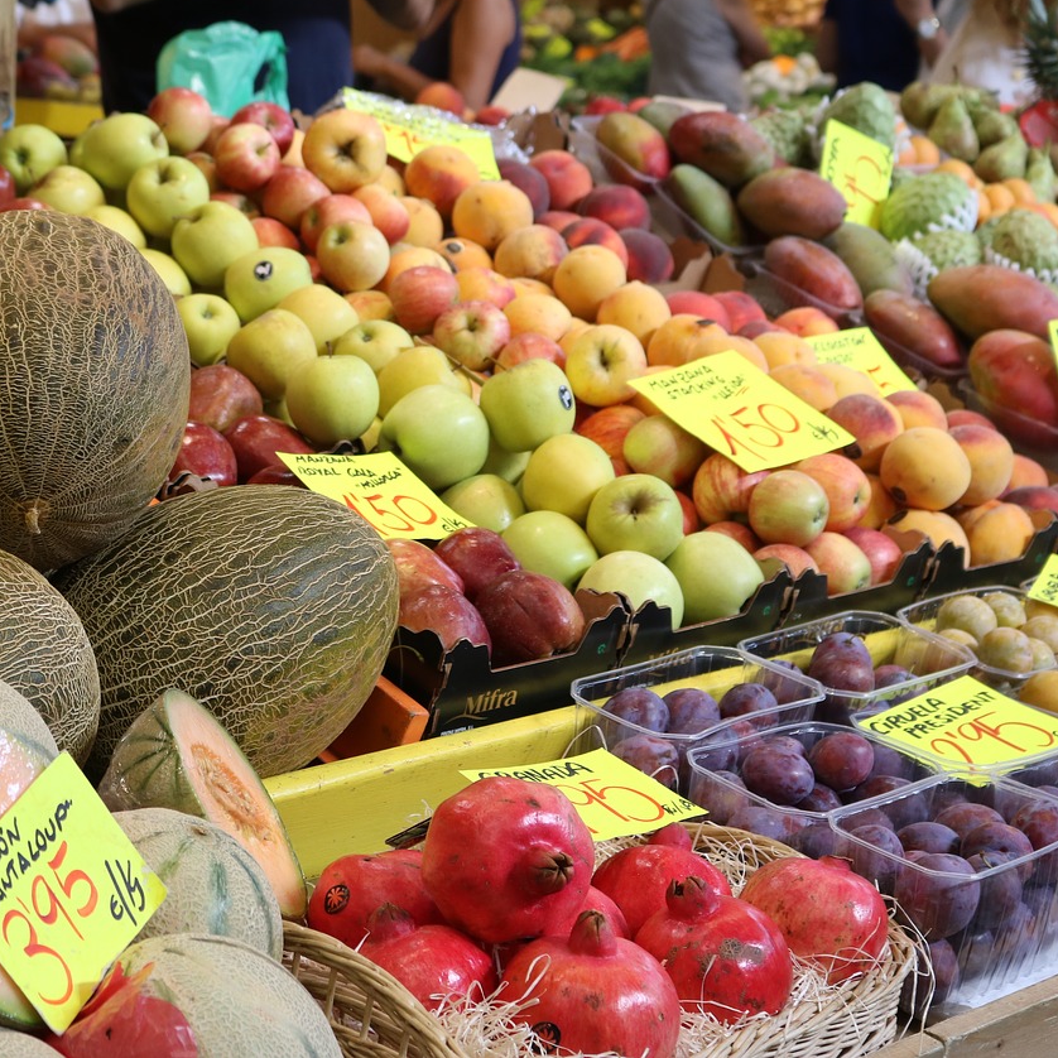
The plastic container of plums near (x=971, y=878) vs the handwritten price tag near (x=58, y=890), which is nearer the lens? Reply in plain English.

The handwritten price tag, by the look of it.

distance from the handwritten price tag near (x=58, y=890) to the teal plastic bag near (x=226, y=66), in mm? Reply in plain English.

Estimated: 1516 mm.

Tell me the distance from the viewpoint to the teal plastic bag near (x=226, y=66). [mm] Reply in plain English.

The camera is 2222 mm from the teal plastic bag near (x=226, y=66).

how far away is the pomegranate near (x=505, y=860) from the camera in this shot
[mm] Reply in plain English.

Maybe 1035 mm.

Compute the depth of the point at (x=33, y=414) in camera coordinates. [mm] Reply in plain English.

1124 mm or so.

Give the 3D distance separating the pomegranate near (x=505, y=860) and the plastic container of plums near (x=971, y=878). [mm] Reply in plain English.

Close to 304 mm.

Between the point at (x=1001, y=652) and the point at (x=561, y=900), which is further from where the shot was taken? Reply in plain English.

The point at (x=1001, y=652) is deeper.

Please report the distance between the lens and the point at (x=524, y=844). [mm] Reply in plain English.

Around 1036 mm.

